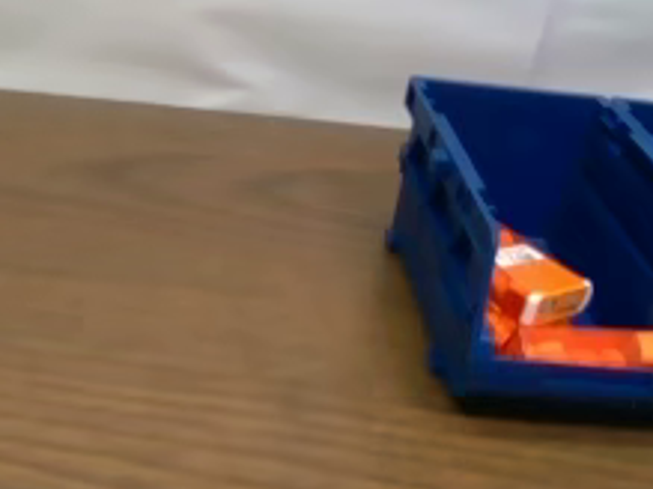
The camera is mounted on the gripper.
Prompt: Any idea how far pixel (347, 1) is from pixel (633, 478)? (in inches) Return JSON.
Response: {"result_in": 12.6}

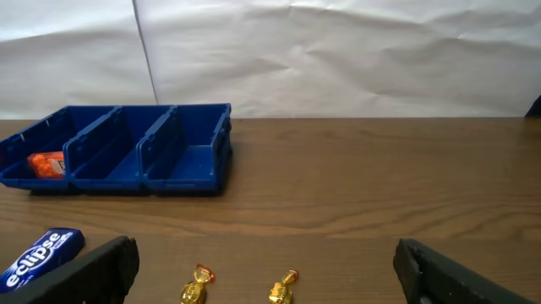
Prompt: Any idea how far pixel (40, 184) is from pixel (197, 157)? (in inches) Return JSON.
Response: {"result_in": 8.5}

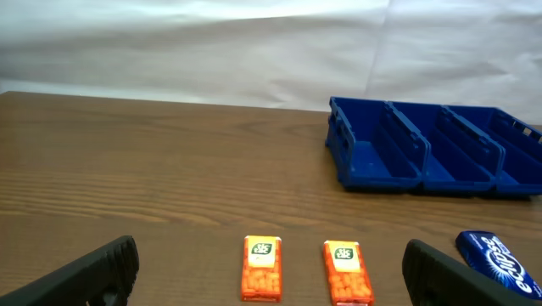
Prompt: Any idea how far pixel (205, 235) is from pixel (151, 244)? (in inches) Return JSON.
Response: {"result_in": 2.2}

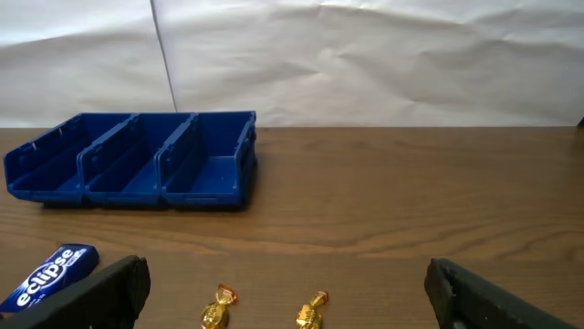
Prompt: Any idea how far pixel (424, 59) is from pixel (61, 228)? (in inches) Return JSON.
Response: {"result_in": 24.0}

